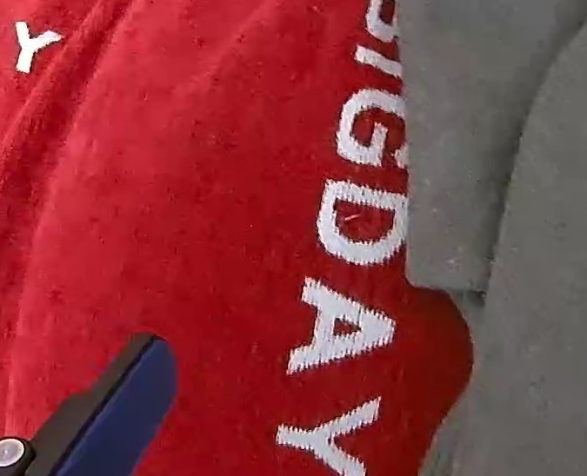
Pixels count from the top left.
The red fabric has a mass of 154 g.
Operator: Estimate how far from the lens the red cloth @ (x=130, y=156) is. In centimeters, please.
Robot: 24.3
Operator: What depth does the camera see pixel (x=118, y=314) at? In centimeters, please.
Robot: 23.9
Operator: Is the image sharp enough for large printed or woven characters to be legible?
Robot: Yes, the image is somewhat soft, but large characters remain legible.
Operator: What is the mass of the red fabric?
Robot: The red fabric has a mass of 154 g.
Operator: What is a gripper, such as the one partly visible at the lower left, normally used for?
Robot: It is normally used for grasping and holding objects.
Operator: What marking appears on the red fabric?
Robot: White capital letters
